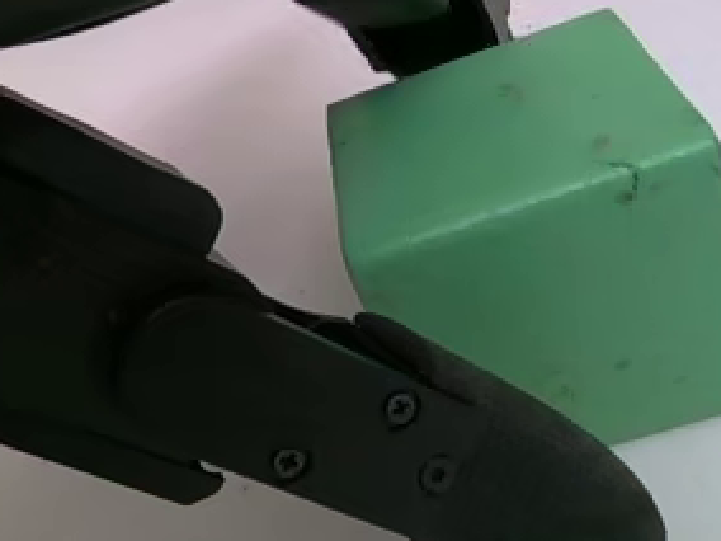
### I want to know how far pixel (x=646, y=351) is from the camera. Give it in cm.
Roughly 14.5 cm.

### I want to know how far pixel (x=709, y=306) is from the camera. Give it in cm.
Roughly 14.2 cm.

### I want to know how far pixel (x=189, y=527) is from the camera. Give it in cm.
Roughly 17.8 cm.

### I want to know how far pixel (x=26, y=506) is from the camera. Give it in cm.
Roughly 19.4 cm.

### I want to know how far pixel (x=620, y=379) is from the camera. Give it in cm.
Roughly 14.8 cm.

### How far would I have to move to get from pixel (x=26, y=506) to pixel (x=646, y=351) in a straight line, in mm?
Roughly 120 mm.

